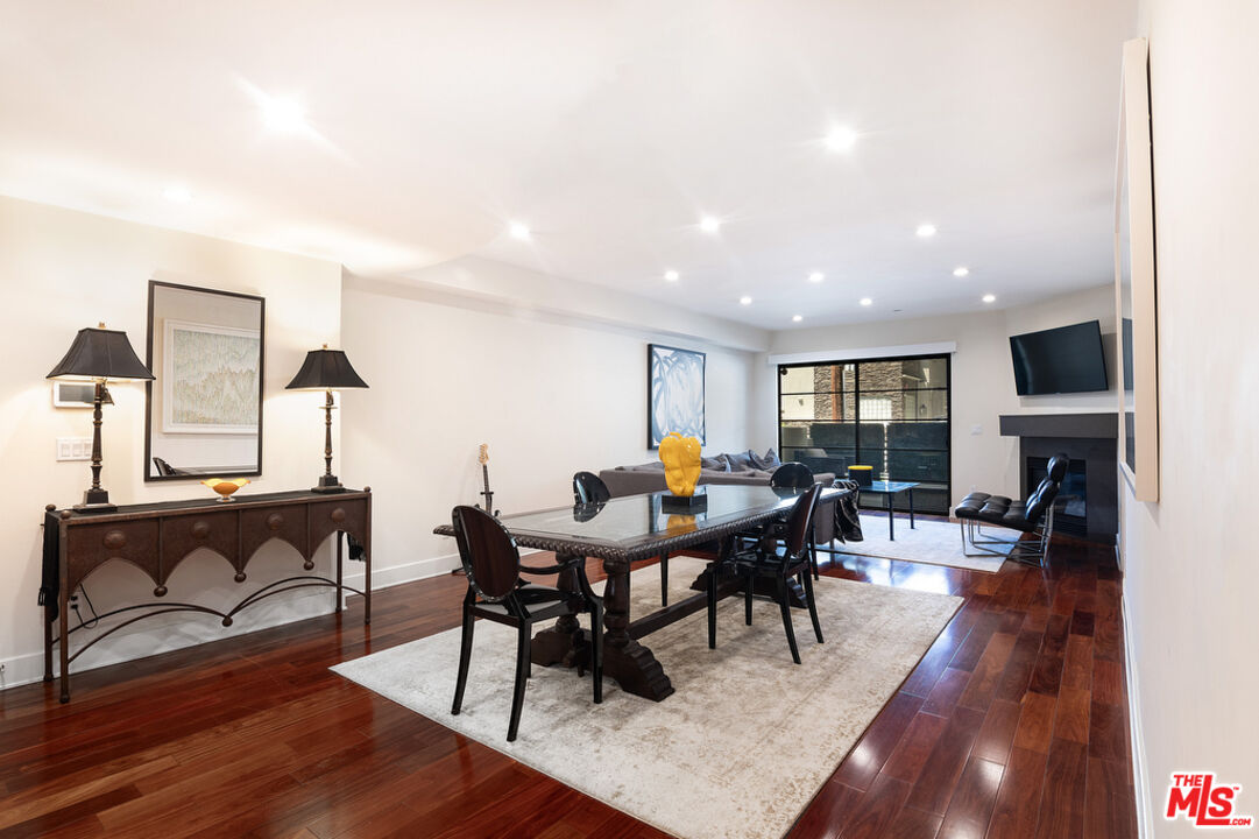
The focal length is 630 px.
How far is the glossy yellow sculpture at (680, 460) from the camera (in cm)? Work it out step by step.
Endpoints: (679, 433), (679, 496)
Physical span: about 37.0 cm
Apparent span = 496 - 433 = 63 px
Distance from the camera = focal length * physical span / apparent span = 630 * 37.0 / 63 = 370.0 cm
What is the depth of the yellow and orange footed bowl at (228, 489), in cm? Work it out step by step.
Endpoints: (202, 483), (249, 482)
Physical span: about 27.5 cm
Apparent span = sqrt((249 - 202)^2 + (483 - 482)^2) = 47 px
Distance from the camera = focal length * physical span / apparent span = 630 * 27.5 / 47 = 368.6 cm
